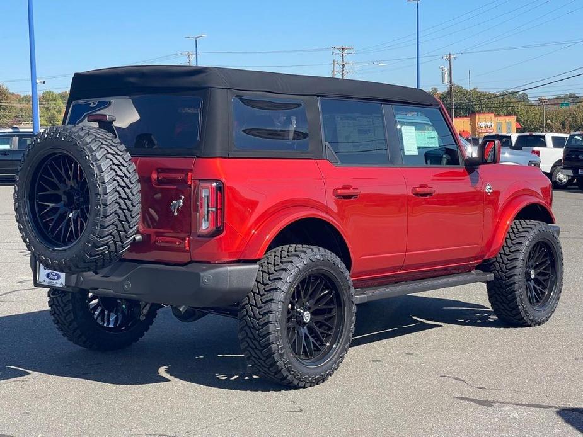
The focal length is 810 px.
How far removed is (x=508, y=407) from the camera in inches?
192

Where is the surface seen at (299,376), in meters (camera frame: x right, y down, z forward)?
(0.05, 1.02, 5.22)

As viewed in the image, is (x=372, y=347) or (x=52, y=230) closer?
(x=52, y=230)

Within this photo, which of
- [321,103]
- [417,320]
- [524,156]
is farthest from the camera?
[524,156]

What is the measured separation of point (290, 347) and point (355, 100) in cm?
204

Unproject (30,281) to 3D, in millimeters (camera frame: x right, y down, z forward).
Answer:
(-3079, 740, 9508)

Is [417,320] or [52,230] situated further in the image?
[417,320]

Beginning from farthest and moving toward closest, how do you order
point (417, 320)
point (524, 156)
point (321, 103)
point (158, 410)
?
point (524, 156)
point (417, 320)
point (321, 103)
point (158, 410)

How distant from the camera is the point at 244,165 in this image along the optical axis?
5.11 metres

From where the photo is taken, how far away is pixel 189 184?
496 cm

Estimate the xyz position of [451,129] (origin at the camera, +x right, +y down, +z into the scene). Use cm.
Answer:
(140, -78, 702)

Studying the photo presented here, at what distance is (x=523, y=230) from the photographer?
23.8 ft

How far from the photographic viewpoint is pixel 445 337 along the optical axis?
6.86m

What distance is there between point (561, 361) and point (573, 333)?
39.5 inches

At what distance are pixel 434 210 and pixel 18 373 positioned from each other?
338 centimetres

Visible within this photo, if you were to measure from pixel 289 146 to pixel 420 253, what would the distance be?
1564 millimetres

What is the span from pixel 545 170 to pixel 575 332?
2167 cm

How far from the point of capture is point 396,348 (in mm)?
6438

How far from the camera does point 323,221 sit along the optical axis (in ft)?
18.3

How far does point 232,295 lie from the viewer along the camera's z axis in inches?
196

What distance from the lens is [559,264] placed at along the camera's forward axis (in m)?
7.56

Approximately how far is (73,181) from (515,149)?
25.1 m
